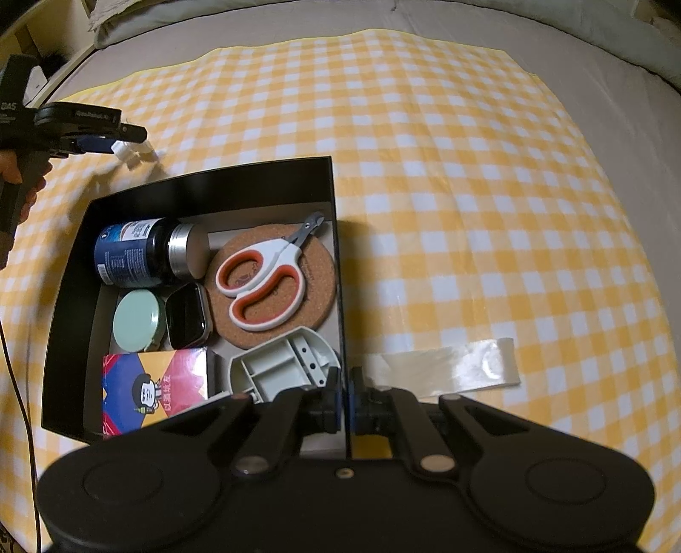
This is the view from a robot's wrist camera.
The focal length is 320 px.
Give me the depth of the point at (396, 273). Measure in centimetres. Answer in a sentence. -> I'd estimate 22.7 cm.
What depth does the camera see the point at (197, 84) at (centimetres)? Answer in a sentence. -> The point at (197, 84) sits about 34.7 cm away.
I'm trying to figure out if the dark jar at (141, 251) or the point at (443, 479) is closer to the camera. Which? Answer in a sentence. -> The point at (443, 479) is closer to the camera.
Can you tell how far the black box at (192, 192) is from the camera (centimetres)? Tell me briefly. -> Roughly 20.1 cm.
From the camera's viewpoint, is the point at (612, 234) closer in than the point at (186, 388)? -> no
The point at (478, 331) or the point at (459, 158): which one is nearer the camera? Tell me briefly. -> the point at (478, 331)
